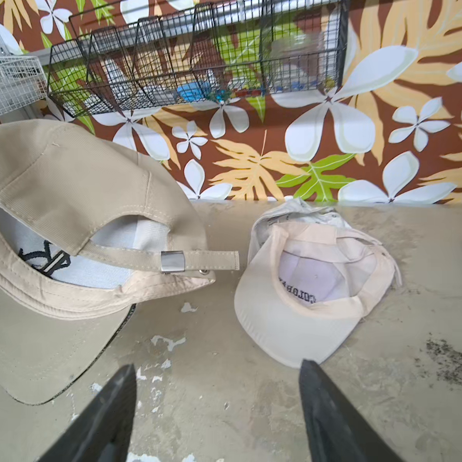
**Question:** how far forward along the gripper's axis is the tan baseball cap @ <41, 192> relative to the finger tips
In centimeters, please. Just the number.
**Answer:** 12.9

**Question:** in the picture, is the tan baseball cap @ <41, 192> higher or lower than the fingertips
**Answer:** higher

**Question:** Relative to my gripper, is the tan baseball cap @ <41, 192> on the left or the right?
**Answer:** left

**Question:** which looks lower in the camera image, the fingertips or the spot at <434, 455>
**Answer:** the spot at <434, 455>

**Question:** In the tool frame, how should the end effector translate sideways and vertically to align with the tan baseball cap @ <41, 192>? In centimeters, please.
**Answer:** left 13.8 / up 2.2

